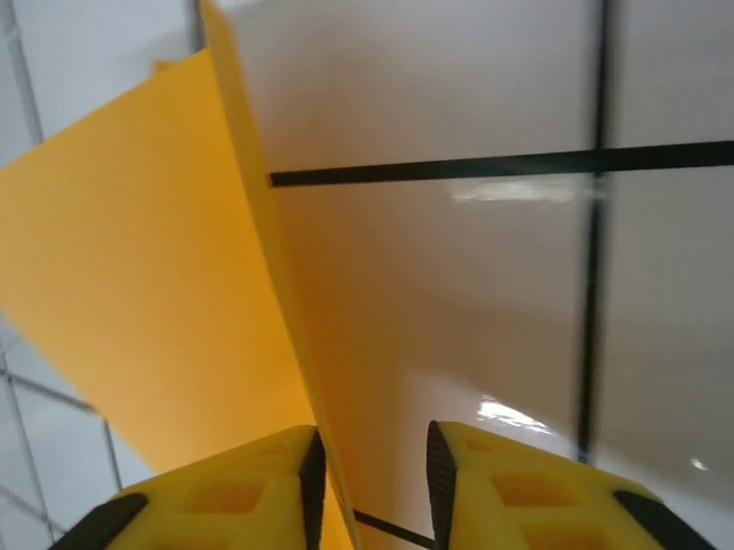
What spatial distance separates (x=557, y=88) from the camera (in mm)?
82

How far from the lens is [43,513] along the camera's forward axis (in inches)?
11.19

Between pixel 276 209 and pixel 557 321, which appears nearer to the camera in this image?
pixel 557 321

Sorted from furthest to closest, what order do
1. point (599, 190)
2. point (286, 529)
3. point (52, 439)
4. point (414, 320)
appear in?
point (52, 439) → point (414, 320) → point (599, 190) → point (286, 529)

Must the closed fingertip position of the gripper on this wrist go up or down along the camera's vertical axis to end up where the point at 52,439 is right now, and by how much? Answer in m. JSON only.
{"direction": "down", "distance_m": 0.054}

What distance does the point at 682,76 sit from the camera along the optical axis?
0.237 ft

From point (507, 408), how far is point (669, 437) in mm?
31

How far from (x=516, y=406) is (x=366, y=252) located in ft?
0.163

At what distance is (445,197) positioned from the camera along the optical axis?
9.8cm

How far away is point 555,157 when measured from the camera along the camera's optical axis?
0.278 feet

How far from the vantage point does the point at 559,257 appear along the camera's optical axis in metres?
0.089

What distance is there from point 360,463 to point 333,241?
0.065 m

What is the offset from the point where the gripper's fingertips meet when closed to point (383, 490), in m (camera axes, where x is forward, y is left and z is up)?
(0.035, -0.003, -0.026)

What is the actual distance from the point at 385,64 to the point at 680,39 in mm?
53

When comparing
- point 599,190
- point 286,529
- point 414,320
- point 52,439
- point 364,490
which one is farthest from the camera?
point 52,439

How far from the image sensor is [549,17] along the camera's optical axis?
0.261 feet

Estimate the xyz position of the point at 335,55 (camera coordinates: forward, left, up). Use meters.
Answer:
(0.103, 0.007, 0.051)

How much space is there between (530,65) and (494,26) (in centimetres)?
1.0

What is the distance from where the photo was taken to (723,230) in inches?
2.93

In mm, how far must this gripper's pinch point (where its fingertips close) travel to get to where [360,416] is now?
33

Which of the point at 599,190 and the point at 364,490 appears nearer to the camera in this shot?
the point at 599,190

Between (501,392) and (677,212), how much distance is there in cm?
5.0

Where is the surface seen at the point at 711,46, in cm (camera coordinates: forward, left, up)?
(7.0, -5.3, 3.6)

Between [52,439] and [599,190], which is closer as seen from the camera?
[599,190]

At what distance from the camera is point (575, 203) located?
0.085 meters

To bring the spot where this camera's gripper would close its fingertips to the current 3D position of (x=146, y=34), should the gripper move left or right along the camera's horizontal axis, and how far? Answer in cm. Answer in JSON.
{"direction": "left", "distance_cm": 6.7}

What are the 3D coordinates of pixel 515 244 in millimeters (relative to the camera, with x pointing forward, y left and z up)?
(93, -30, 7)
